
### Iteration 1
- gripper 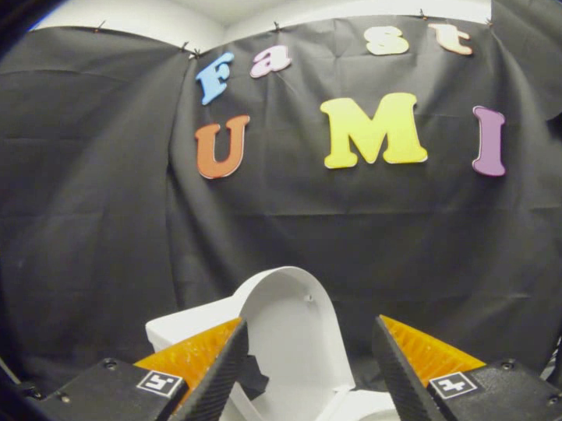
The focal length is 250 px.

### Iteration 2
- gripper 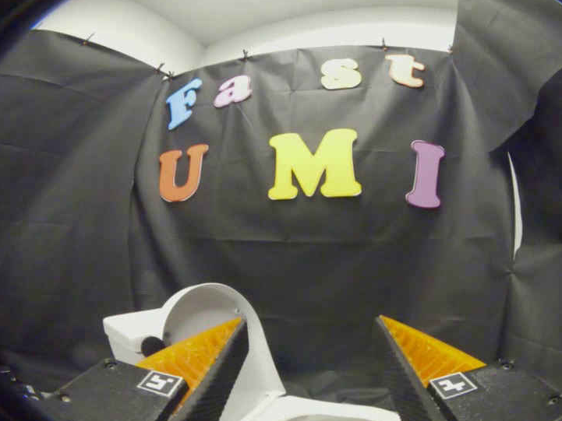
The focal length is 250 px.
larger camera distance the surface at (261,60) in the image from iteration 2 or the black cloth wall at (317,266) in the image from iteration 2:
surface at (261,60) in the image from iteration 2
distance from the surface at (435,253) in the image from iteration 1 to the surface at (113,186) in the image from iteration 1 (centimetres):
132.7
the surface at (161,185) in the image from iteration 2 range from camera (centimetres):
120.6
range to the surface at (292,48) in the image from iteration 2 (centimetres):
123.0
